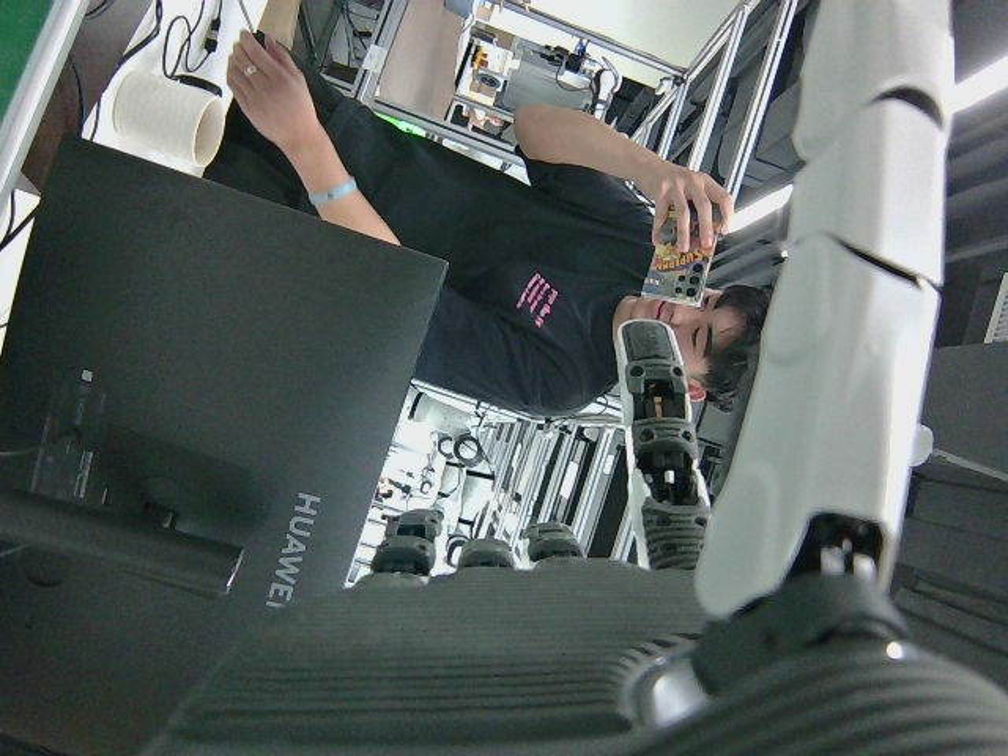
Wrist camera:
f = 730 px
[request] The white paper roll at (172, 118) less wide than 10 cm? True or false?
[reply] true
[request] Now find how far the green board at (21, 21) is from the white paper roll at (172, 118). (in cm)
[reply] approximately 66.1 cm
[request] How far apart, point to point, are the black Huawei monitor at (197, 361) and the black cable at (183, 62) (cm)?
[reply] approximately 55.1 cm
